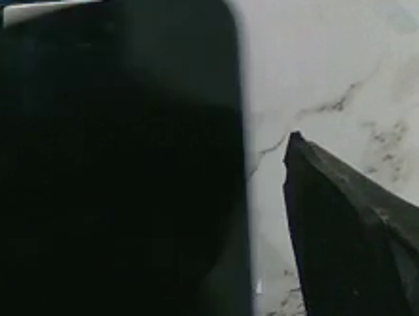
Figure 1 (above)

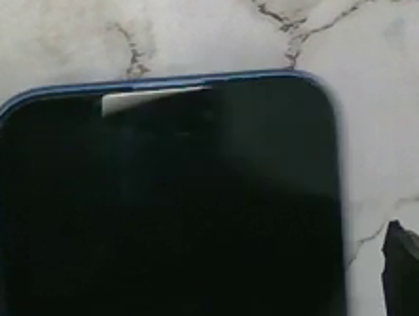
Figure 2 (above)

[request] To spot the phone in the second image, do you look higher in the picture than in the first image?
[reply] no
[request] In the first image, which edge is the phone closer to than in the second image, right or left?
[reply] left
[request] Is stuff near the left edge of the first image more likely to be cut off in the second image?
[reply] no
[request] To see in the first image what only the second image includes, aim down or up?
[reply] up
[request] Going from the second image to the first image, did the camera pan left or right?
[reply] right
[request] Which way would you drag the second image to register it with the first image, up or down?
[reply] up
